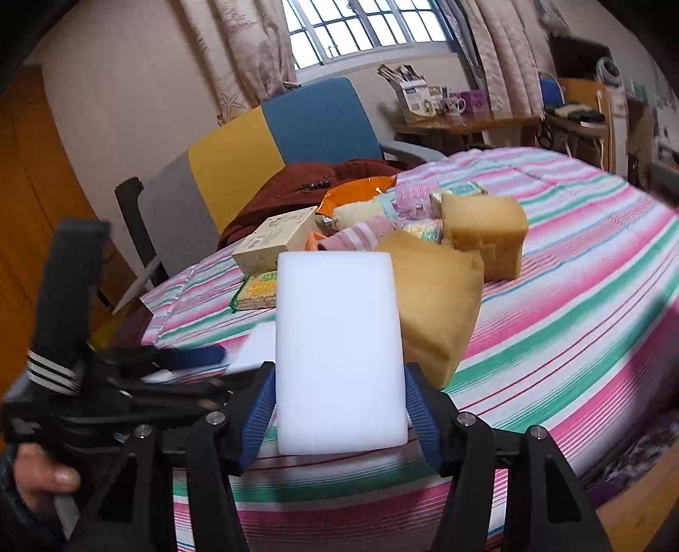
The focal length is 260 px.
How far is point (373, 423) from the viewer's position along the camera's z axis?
0.105 meters

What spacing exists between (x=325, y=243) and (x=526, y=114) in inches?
56.86

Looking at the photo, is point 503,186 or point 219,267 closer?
point 503,186

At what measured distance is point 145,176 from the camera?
3.431 feet

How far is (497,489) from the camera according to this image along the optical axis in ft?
0.290

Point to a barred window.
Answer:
(361, 30)

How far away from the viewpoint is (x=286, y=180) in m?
0.520

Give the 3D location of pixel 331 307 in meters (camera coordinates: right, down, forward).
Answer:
(-0.003, 0.005, 0.120)

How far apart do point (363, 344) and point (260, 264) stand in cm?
24.7

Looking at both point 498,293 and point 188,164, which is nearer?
point 498,293

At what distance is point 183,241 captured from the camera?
3.348 feet

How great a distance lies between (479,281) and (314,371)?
4.45 inches

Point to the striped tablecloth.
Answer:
[572, 297]

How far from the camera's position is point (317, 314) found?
0.119 meters

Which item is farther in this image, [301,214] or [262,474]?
[301,214]

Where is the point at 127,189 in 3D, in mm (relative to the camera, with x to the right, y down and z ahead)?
(-1117, -575, 959)

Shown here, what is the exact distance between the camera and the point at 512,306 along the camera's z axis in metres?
0.168

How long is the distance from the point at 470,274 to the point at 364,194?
0.228m

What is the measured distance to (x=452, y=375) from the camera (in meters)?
0.149
